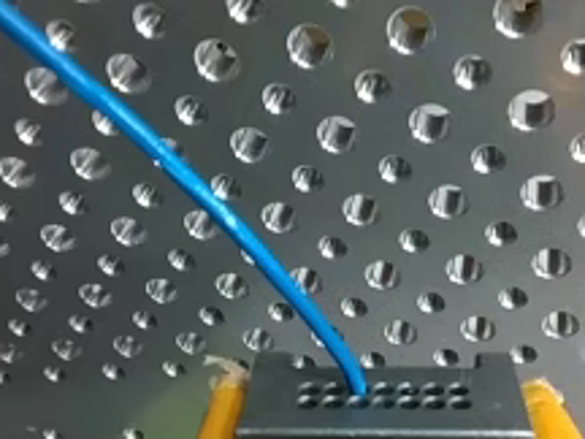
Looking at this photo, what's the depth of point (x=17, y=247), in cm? 21.9 cm
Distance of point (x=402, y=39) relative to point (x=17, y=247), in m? 0.118 m
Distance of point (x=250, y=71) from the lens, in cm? 16.8 cm
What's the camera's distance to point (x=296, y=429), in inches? 4.6 in
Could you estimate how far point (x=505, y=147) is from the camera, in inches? 6.5 in
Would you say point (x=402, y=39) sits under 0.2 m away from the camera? yes
